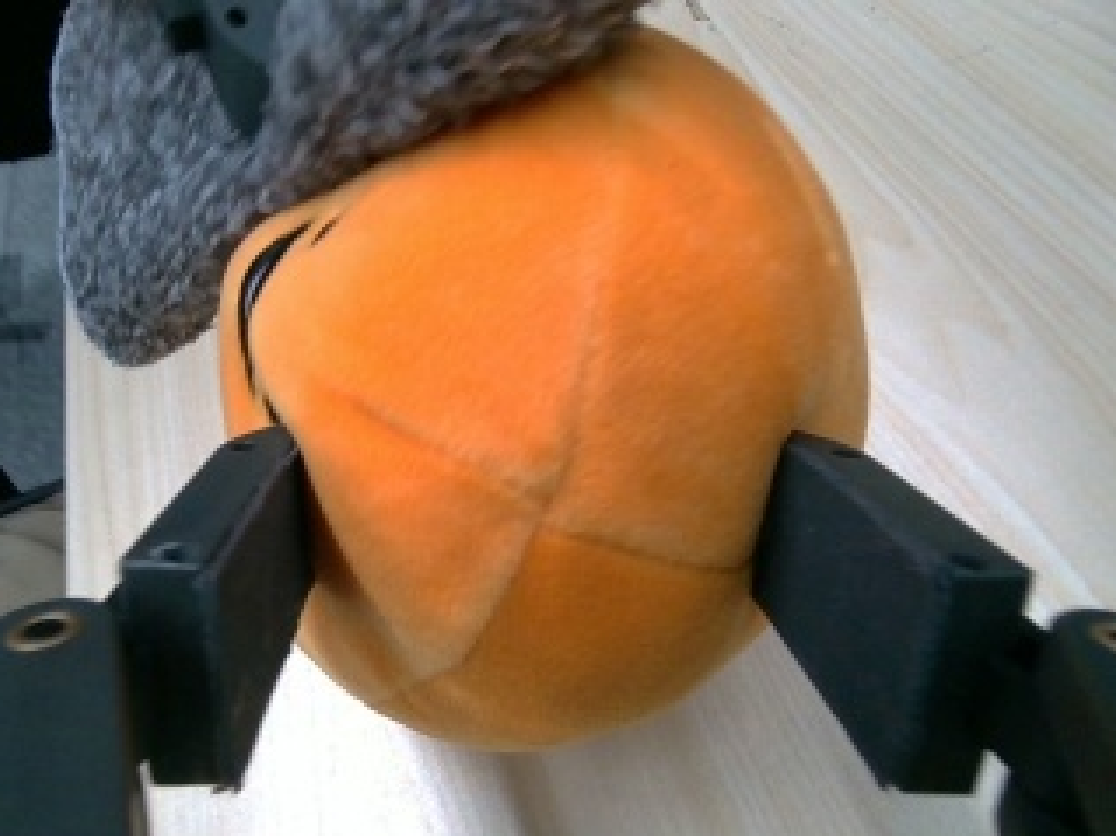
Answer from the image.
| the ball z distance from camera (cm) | 9 |
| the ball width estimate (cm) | 7 |
